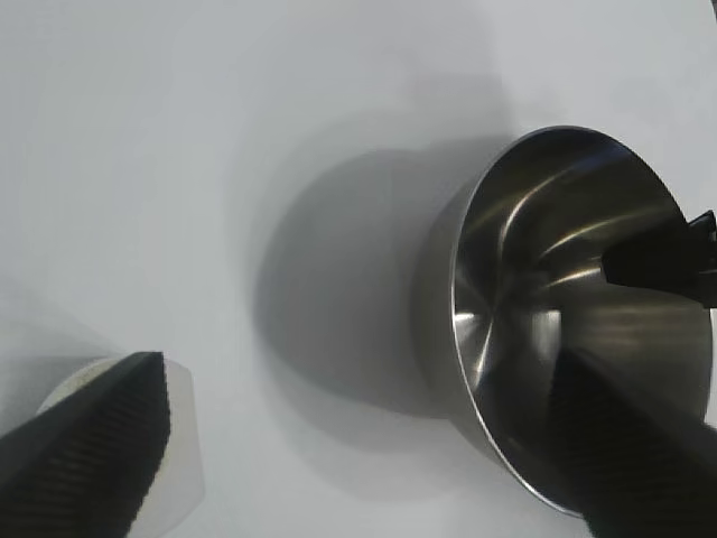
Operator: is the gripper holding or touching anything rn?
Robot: nothing clearly gripped, contact hard to tell
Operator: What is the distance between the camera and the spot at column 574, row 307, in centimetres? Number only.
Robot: 40.1
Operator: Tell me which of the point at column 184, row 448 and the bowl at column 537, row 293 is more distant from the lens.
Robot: bowl
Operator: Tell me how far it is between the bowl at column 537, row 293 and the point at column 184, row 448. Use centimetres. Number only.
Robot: 25.0
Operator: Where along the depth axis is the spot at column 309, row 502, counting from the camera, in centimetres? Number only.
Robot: 34.7
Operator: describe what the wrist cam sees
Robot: A shiny metal bowl sits on the right side of a plain white surface, casting a soft shadow to its left. A white, rounded object is partly visible at the lower left. Blurry dark gripper fingers show at the bottom corners, and another dark piece reaches over the bowl from the right edge.
